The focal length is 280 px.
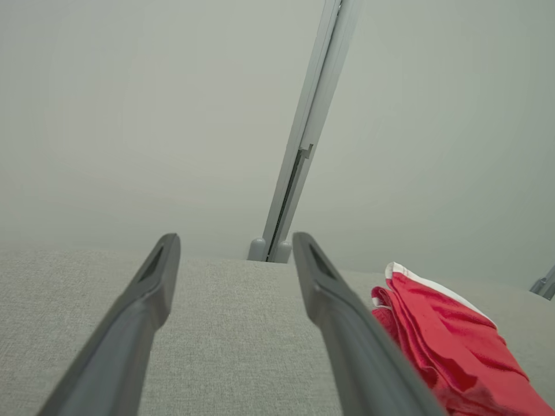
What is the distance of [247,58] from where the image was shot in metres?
0.57

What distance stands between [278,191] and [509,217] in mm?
703

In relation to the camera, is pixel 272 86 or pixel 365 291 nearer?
pixel 365 291

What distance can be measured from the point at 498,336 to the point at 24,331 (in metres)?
0.46

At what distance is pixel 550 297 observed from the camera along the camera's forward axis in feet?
3.52

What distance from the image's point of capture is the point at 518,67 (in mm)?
705

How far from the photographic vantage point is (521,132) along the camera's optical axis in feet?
2.56

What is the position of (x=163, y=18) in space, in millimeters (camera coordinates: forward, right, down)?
(504, -208, -350)

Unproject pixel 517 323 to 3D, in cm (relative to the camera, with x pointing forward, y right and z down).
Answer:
(44.7, 35.9, 17.3)

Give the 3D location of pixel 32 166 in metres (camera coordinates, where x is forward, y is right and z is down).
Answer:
(0.540, -0.522, -0.090)

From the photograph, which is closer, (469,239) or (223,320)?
(223,320)

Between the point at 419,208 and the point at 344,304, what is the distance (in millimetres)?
826

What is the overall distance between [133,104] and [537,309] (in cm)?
83.8

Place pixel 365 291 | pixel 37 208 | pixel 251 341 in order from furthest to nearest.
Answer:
pixel 37 208 > pixel 365 291 > pixel 251 341

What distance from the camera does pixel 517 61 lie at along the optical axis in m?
0.70

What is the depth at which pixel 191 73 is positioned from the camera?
0.55 meters

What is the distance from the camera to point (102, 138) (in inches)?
21.90

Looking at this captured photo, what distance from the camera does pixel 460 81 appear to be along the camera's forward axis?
691 millimetres

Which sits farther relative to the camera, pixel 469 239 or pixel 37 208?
pixel 469 239

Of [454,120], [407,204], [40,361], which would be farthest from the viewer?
[407,204]

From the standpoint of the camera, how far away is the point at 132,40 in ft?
1.65

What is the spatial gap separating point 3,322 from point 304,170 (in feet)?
1.99

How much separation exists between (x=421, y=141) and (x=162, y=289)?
0.78 metres
